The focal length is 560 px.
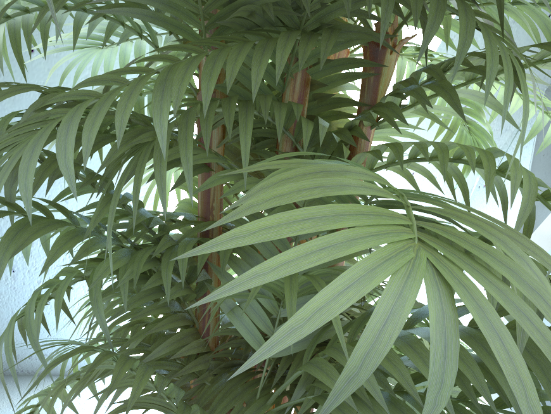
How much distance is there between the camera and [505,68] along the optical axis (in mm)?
410

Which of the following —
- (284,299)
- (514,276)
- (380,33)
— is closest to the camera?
(514,276)

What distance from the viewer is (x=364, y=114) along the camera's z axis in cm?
53

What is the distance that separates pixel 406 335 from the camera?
432mm

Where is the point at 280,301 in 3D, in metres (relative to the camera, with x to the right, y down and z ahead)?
(0.00, 0.10, 0.58)

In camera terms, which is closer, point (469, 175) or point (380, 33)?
point (380, 33)

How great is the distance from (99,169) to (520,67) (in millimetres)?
338

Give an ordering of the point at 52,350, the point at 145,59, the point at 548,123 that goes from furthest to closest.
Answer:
the point at 52,350 > the point at 548,123 > the point at 145,59

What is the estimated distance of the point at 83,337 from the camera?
7.36 feet

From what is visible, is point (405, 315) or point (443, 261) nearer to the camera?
point (405, 315)

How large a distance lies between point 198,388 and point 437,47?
1.33 metres

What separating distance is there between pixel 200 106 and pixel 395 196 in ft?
0.98

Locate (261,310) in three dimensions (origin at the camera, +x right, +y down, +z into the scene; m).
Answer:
(-0.01, 0.10, 0.53)

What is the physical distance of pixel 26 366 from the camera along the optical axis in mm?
2301

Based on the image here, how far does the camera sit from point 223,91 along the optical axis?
0.59 metres

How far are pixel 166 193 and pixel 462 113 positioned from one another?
635 millimetres

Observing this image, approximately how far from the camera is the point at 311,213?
22cm

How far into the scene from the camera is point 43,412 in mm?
2058

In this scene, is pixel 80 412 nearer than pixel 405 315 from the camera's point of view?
No

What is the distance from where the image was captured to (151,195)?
1.79 metres

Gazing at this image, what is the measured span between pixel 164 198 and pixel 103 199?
0.11m

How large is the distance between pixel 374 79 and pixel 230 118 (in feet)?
0.65

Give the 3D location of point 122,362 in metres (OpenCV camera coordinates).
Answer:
(-0.12, 0.13, 0.45)
